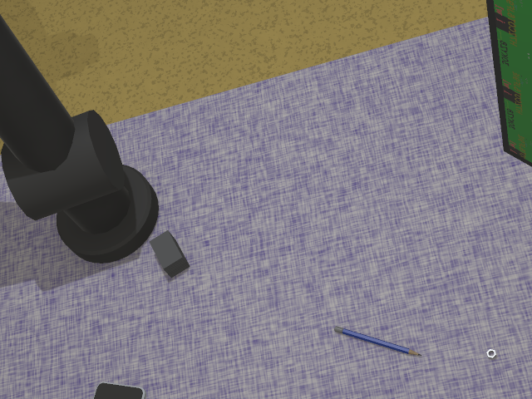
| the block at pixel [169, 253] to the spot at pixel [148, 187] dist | 0.11 m |
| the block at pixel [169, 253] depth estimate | 1.24 m |
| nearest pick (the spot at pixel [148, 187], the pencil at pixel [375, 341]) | The pencil at pixel [375, 341] |
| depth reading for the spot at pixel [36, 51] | 2.85 m |
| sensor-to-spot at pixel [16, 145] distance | 1.11 m |
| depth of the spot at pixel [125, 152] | 1.38 m |
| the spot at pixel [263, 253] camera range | 1.23 m |
